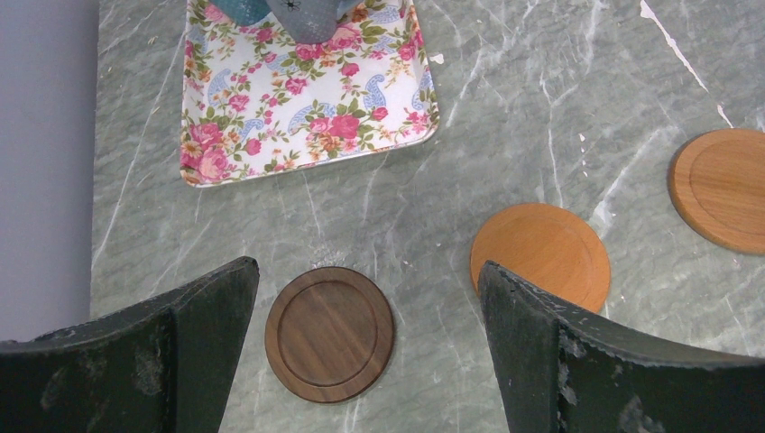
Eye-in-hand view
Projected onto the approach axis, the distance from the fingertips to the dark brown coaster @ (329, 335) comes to 2.5 centimetres.
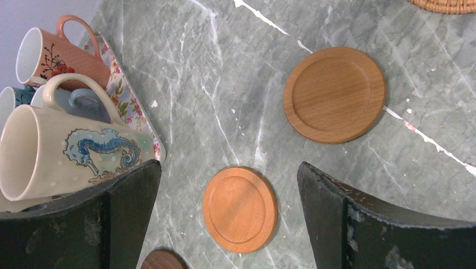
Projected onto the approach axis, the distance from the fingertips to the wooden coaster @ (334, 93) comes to 8.9 centimetres.
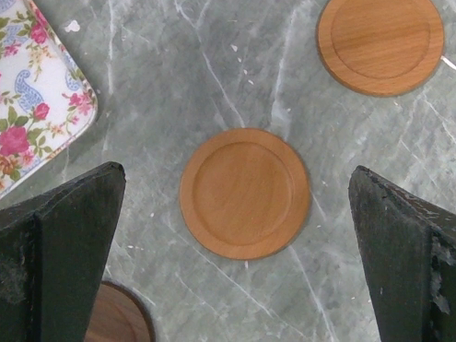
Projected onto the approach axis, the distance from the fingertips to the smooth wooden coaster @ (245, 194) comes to 5.5 centimetres.
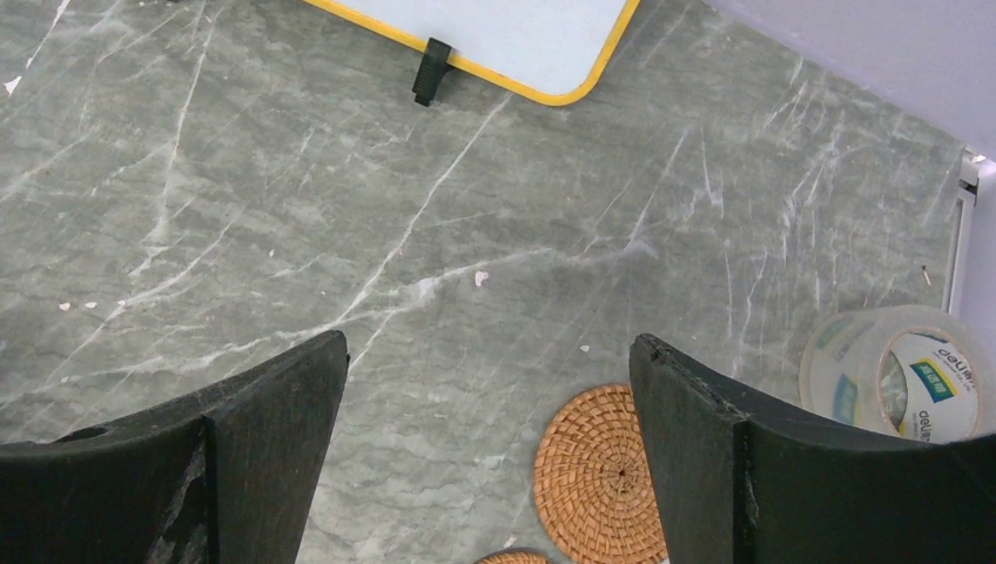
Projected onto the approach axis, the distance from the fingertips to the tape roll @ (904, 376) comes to 10.0 centimetres.
